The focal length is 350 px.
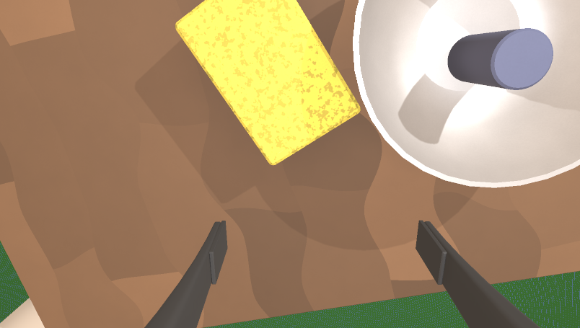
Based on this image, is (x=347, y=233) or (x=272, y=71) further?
(x=347, y=233)

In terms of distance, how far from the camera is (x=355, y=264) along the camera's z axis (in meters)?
0.287

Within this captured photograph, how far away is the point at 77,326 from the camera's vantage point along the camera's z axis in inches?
12.57

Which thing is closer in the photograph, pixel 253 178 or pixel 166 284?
pixel 253 178

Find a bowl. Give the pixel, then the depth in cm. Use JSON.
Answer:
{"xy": [468, 114], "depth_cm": 23.8}

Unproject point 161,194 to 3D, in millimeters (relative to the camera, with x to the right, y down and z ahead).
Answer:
(-101, 24, 277)

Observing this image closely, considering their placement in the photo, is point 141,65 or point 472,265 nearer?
point 141,65

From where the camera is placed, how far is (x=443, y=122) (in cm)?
23.6

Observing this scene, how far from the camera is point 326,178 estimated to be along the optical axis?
0.874 feet

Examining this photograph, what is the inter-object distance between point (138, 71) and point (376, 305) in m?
1.338

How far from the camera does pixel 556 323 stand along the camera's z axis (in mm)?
1344

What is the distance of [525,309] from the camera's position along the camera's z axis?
52.45 inches

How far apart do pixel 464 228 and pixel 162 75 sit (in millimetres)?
253

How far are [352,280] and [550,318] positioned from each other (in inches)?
58.45

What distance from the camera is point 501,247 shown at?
277 millimetres

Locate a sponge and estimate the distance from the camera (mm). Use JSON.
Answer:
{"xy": [268, 68], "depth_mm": 209}

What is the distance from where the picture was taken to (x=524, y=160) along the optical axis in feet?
0.690

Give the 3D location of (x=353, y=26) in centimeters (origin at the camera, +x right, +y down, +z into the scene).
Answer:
(4.2, -9.1, 23.4)

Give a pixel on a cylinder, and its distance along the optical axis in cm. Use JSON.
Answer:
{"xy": [502, 58], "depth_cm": 17.6}

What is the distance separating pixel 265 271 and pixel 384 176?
125 mm
